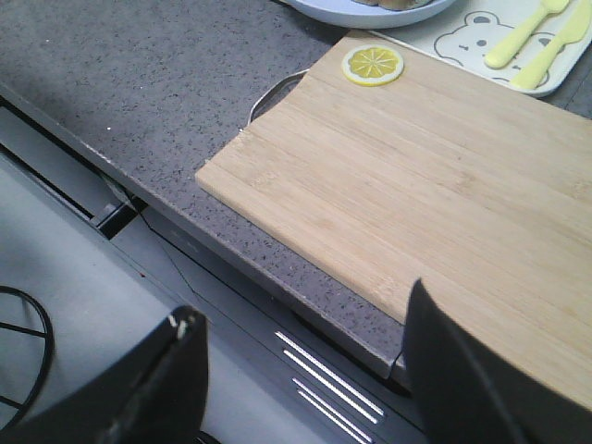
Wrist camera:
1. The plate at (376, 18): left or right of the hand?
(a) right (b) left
a
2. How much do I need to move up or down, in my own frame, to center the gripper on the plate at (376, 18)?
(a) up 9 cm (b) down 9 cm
a
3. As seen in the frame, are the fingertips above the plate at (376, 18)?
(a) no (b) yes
a
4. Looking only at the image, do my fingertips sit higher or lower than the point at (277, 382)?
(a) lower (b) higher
b
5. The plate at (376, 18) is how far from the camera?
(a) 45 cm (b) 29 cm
a
